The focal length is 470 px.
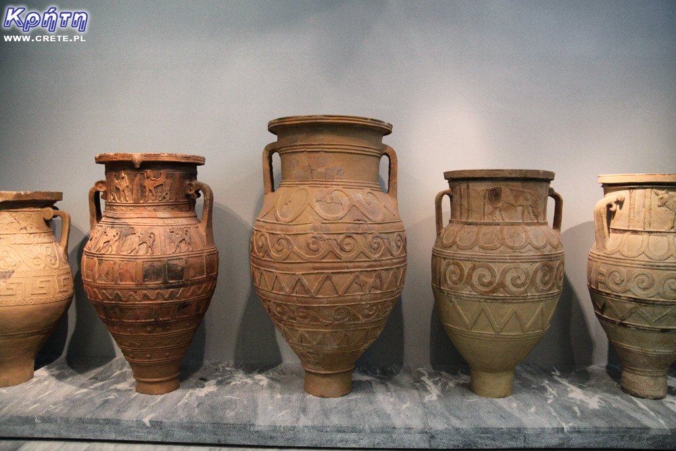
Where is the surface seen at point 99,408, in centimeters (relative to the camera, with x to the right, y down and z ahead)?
(-103, 79, 204)

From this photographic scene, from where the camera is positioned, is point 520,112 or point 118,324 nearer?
point 118,324

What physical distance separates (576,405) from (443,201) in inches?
44.9

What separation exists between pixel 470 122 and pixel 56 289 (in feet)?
7.30

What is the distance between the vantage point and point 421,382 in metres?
2.33

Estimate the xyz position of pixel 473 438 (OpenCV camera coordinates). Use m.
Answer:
(0.54, 0.85, 1.89)

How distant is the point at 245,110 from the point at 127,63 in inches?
27.2

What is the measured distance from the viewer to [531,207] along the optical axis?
6.82ft

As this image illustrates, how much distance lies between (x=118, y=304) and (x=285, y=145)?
998 mm

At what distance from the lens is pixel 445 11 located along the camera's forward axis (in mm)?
2475

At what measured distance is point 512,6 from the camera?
97.5 inches

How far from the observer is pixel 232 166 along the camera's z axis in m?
2.55

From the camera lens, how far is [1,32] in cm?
261

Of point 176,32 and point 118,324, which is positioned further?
point 176,32

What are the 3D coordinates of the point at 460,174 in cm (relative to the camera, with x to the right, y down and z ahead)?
(54, -23, 211)

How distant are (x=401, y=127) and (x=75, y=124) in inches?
69.9

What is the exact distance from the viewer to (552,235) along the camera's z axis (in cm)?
210

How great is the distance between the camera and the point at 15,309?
84.4 inches

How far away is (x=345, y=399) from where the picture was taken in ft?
7.04

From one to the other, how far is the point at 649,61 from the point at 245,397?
2676 millimetres

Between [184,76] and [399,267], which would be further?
[184,76]
